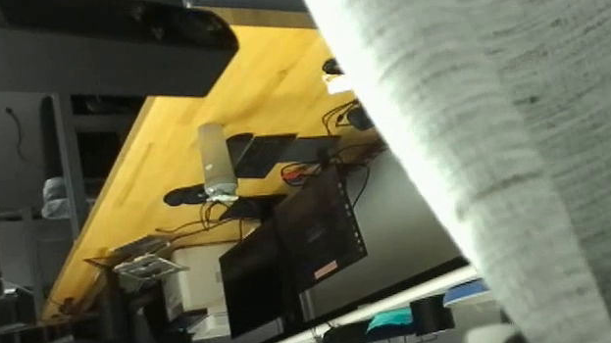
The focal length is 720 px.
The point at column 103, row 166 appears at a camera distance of 323 centimetres.
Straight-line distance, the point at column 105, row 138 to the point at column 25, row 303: 178 centimetres.
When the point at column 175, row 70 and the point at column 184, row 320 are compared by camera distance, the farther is the point at column 184, row 320.
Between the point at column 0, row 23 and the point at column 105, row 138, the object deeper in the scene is the point at column 105, row 138.
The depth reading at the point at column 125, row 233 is 286 centimetres.
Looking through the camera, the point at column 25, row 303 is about 456 centimetres away.
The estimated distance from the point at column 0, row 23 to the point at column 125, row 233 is 267 centimetres.
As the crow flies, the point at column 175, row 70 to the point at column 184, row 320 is 299 centimetres.
